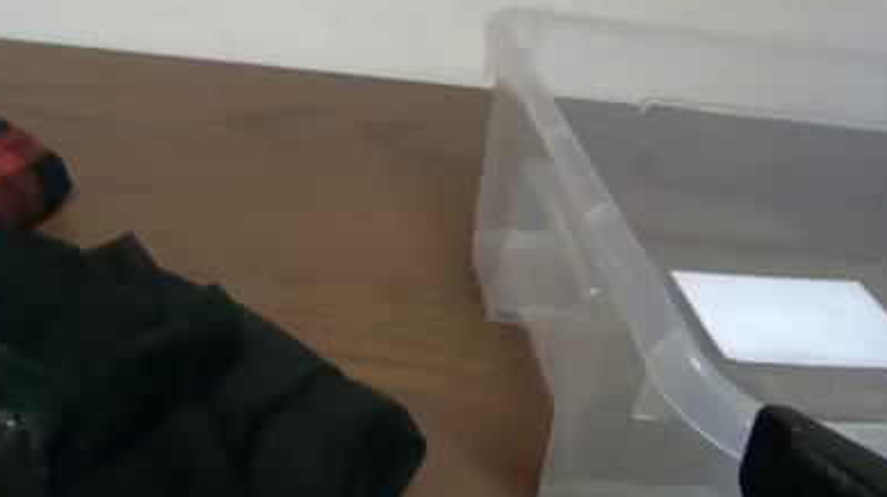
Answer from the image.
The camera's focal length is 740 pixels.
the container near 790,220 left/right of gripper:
Right.
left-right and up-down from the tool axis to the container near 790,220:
Right by 25.5 cm / down by 14.7 cm.
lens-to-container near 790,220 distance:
45.6 cm.
